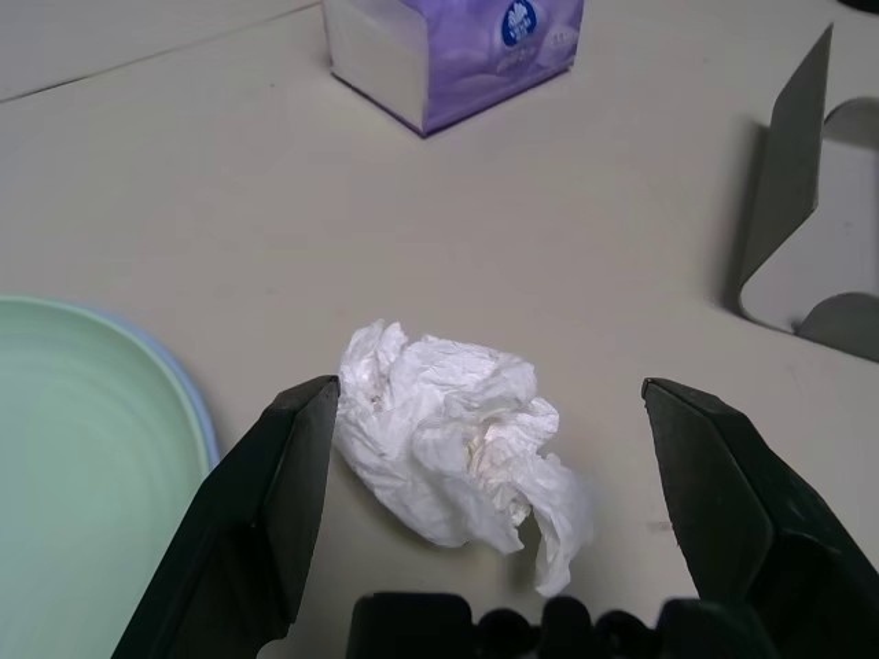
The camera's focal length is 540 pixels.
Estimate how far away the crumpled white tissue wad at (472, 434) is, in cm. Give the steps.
Physical span ≈ 5.7 cm
Endpoints: (423, 535), (512, 354)
Span in pixels = √((512 − 423)² + (535 − 354)²) = 202 px
Distance = focal length × physical span ÷ span in pixels = 540 × 5.7 ÷ 202 = 15.2 cm
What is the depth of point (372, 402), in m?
0.160
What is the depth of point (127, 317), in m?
0.211
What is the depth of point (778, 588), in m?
0.073
